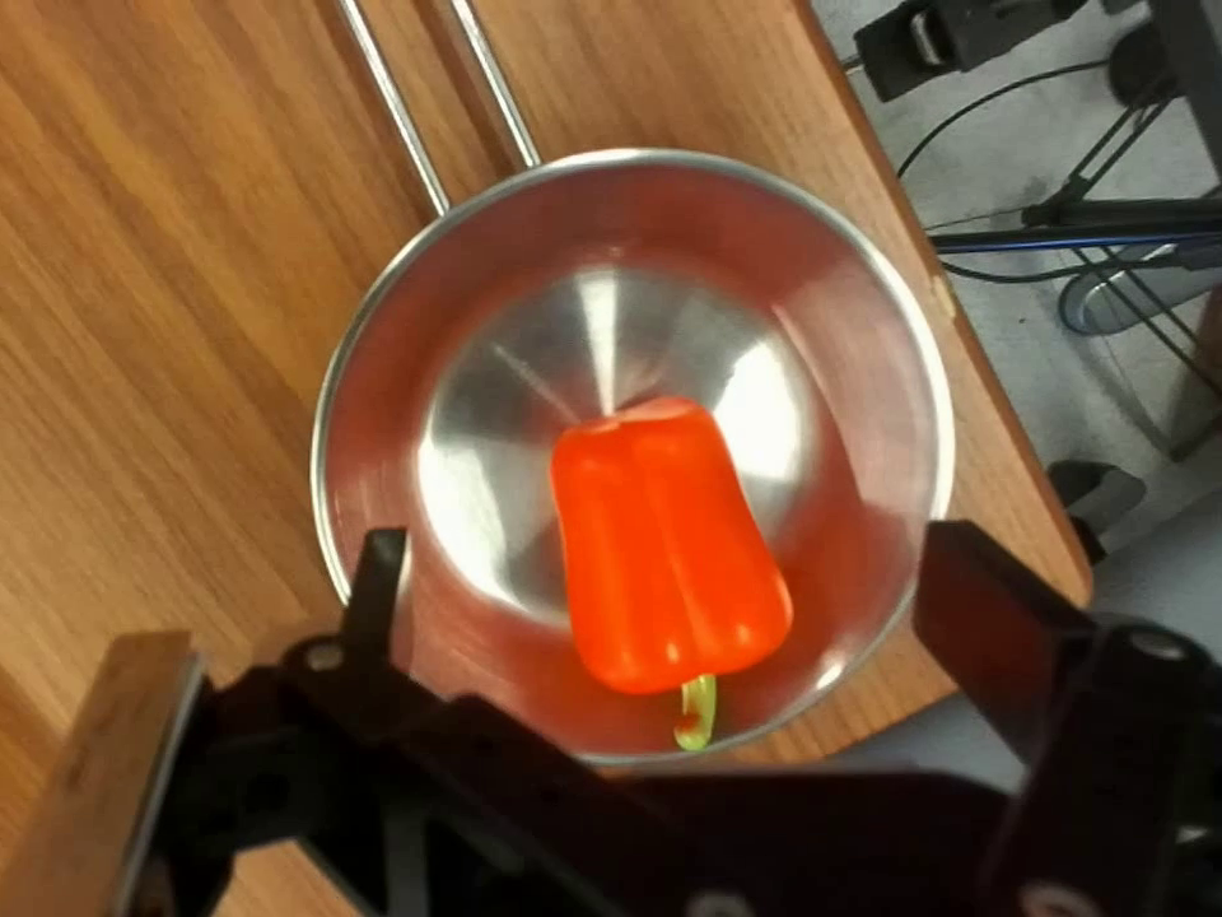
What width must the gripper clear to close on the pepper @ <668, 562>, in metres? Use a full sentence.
Side to side, the width of the pepper @ <668, 562> is about 0.044 m.
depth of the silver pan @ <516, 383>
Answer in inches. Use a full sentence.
Looking through the camera, the silver pan @ <516, 383> is about 8.7 in away.
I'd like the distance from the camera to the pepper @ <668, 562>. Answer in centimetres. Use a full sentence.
Seen from the camera, the pepper @ <668, 562> lies at a depth of 19.3 cm.
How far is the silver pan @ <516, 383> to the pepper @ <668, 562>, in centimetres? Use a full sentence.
The distance from the silver pan @ <516, 383> to the pepper @ <668, 562> is 5.8 cm.
